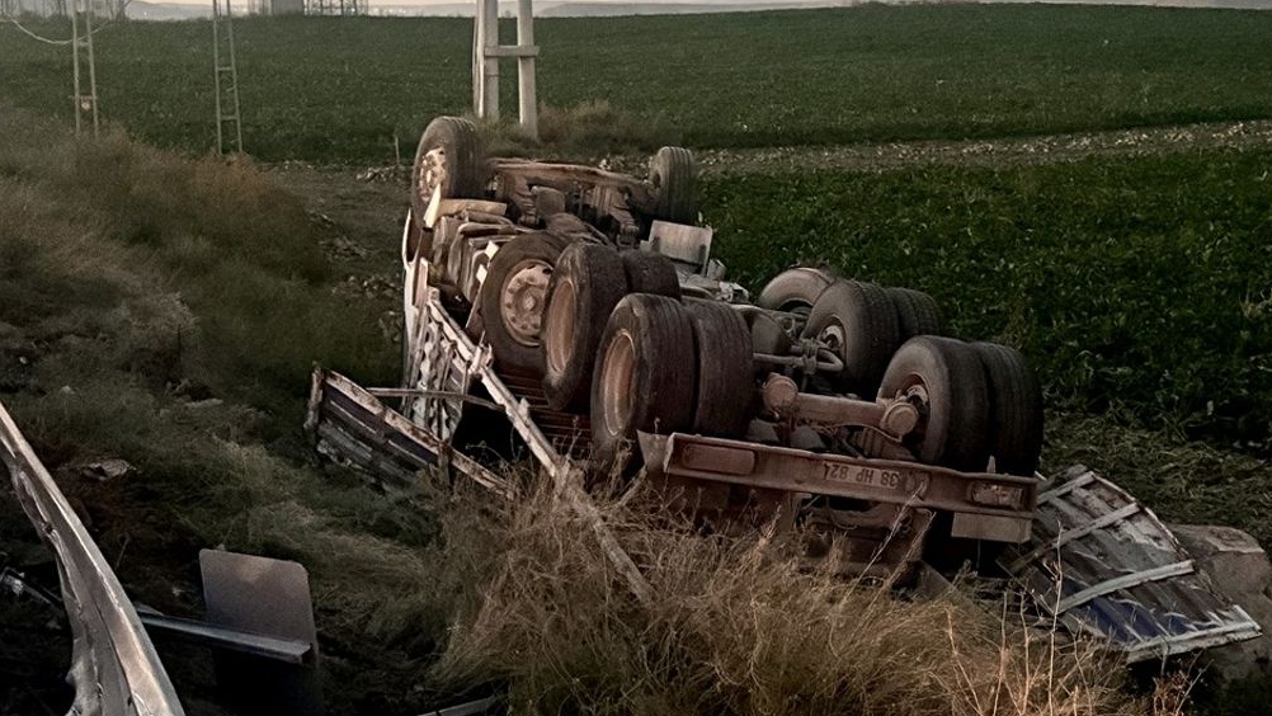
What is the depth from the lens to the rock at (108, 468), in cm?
735.5
